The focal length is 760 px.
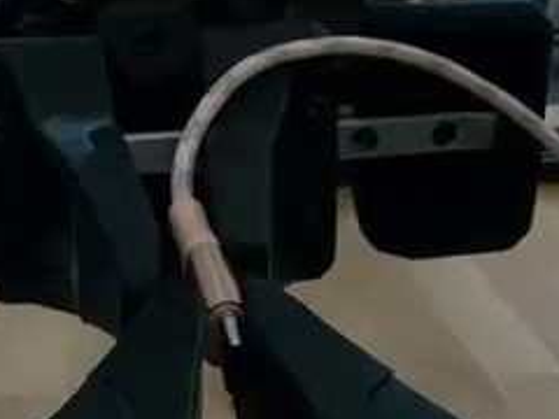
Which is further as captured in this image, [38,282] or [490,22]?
[490,22]

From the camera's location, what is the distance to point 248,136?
5.76 inches

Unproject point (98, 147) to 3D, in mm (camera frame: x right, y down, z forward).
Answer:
(-33, -11, 132)

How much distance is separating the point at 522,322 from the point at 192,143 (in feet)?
1.22

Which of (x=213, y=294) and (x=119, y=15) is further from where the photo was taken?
(x=119, y=15)

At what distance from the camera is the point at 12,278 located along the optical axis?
0.516 feet

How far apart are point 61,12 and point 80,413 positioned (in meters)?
0.13

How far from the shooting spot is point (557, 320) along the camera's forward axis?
0.47 m

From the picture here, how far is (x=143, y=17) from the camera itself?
0.574ft

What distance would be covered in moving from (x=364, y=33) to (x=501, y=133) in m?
0.04

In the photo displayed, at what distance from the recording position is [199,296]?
98 millimetres

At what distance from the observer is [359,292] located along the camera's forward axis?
0.47 meters

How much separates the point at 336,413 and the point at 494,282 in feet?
1.46

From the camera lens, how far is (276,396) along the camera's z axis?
0.256ft

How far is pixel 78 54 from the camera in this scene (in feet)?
0.49

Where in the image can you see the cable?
(324,52)

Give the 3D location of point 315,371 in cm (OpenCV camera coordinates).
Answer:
(0.3, 1.6, 7.7)
